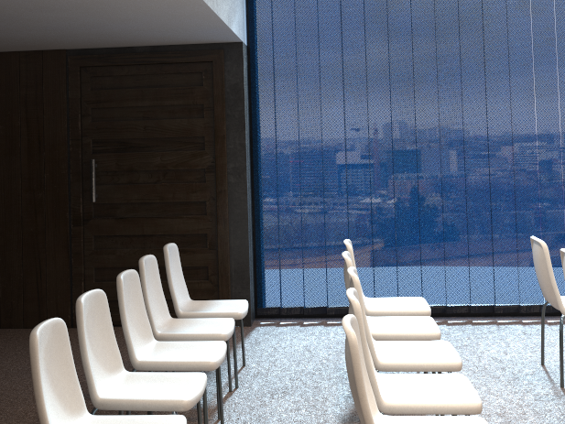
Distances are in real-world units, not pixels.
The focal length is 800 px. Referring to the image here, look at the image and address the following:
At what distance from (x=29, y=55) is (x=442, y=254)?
4049 millimetres

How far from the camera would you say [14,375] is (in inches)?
226

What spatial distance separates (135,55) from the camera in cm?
692

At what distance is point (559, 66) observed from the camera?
6.90m

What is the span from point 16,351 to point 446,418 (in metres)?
4.15

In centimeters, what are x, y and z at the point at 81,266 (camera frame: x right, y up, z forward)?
(-176, -47, 712)

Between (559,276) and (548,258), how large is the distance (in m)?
1.99

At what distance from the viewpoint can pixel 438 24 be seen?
6936 mm

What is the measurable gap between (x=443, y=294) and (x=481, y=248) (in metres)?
0.51

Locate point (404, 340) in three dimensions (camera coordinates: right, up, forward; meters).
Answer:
(0.69, -0.71, 4.71)

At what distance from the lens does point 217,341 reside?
4611mm

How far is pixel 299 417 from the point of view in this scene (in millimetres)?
4791

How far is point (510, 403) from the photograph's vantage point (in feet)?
16.3

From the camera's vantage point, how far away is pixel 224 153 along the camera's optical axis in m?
6.94

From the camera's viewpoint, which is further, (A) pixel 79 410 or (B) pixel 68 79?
(B) pixel 68 79

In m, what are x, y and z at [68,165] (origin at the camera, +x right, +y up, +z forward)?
(-1.90, 0.41, 7.07)

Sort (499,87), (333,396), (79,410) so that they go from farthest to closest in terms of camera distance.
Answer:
(499,87) > (333,396) > (79,410)

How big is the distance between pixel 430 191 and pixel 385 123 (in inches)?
28.0

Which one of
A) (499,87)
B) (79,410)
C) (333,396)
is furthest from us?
(499,87)

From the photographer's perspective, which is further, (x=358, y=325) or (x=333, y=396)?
(x=333, y=396)

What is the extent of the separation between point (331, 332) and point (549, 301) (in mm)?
1973

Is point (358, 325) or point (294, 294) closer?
point (358, 325)

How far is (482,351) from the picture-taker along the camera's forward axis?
6124 millimetres
